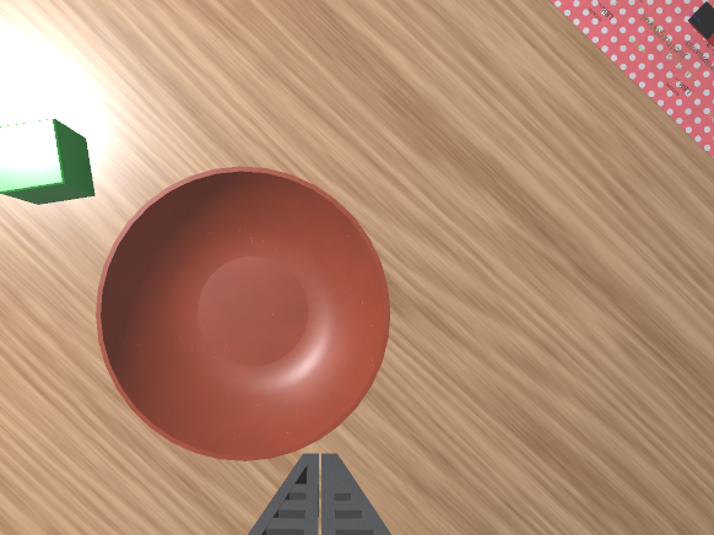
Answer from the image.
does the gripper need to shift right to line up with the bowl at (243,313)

No.

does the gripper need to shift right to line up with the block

No.

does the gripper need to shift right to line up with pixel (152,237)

No.

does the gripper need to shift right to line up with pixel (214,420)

No.

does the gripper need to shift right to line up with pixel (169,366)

No.

